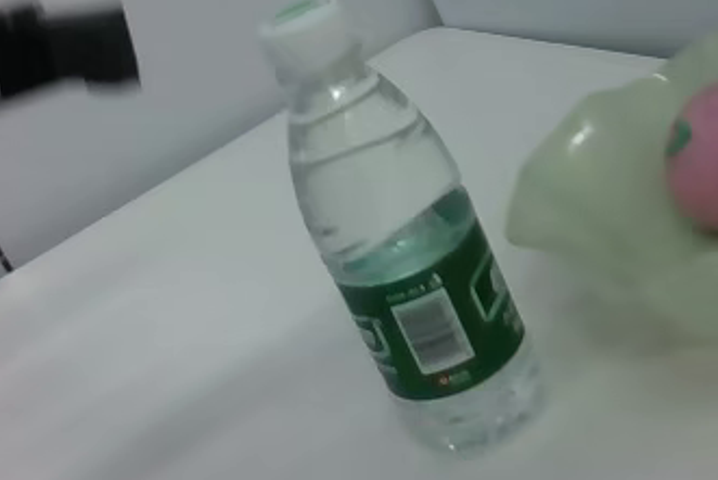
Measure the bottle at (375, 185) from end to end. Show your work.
True size ≈ 18.0 cm
Endpoints: (288, 7), (498, 436)
Apparent size = √((498 − 288)² + (436 − 7)²) = 478 px
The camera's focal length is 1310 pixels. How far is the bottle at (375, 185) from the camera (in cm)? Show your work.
Depth = focal length × true size ÷ apparent size = 1310 × 18.0 ÷ 478 = 49.3 cm
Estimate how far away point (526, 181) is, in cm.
56.5
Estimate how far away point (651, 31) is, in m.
0.78
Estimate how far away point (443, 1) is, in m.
0.98
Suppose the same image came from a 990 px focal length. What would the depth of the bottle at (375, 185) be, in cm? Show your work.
Depth = focal length × true size ÷ apparent size = 990 × 18.0 ÷ 478 = 37.3 cm
